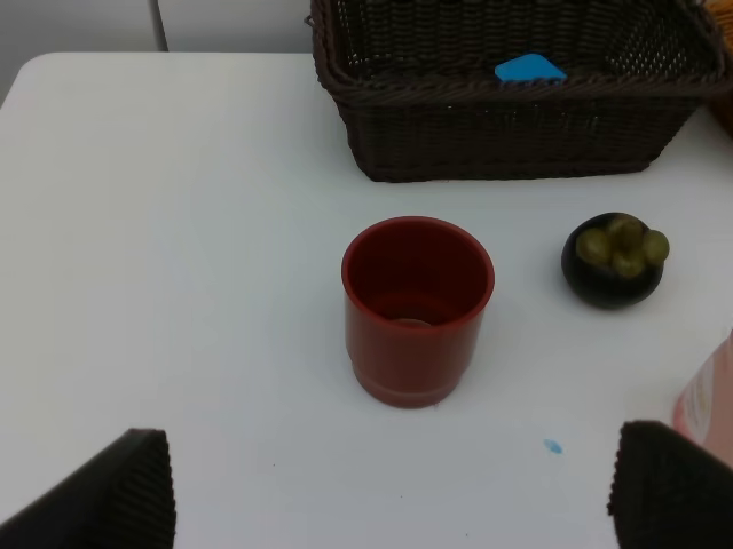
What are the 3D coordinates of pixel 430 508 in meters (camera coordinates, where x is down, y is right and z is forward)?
(0.132, 0.037, 0.392)

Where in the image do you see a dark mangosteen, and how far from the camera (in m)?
[614, 261], 0.452 m

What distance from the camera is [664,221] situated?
1.788 feet

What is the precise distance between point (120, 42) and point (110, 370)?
1.311ft

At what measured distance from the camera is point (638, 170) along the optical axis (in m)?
0.573

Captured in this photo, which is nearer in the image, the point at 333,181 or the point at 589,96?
the point at 589,96

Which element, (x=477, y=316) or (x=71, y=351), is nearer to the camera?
(x=477, y=316)

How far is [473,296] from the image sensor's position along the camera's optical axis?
0.404 metres

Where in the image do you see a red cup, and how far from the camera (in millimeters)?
[417,309], 461 millimeters

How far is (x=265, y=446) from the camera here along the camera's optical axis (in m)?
0.413

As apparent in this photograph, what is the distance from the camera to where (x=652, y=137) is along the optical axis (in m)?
0.532

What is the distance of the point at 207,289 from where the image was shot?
48.9 centimetres

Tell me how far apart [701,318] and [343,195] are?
27.5 cm

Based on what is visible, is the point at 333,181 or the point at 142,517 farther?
the point at 333,181

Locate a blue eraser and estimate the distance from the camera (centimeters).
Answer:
(529, 69), 60.4 centimeters

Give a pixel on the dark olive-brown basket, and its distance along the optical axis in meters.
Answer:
[505, 137], 0.519 meters

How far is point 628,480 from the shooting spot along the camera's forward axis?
10.7cm

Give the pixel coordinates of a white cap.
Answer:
[707, 395]

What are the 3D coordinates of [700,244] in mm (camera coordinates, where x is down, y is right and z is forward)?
(-21, 253, 531)

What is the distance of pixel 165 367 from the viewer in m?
0.447

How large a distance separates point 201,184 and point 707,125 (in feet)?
1.459
